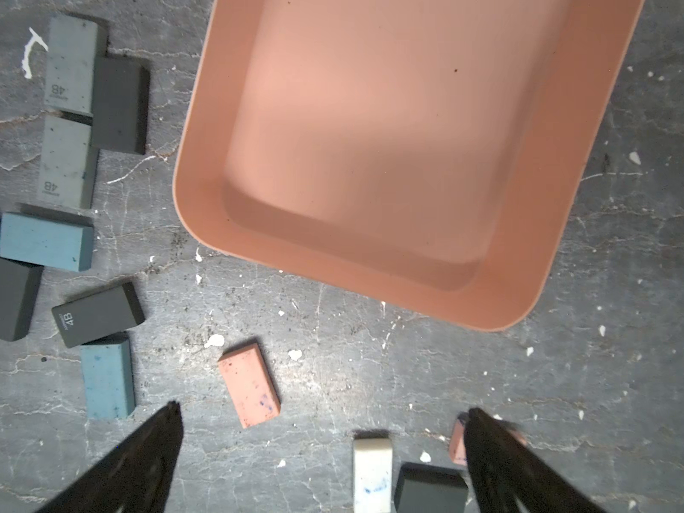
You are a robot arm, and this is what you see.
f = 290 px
Query: What does the teal eraser at [106, 355] measure lengthwise?
Result: 0.046 metres or so.
Query: How far is the blue eraser at [40, 241] located from the teal eraser at [106, 355]?
Result: They're about 0.071 metres apart.
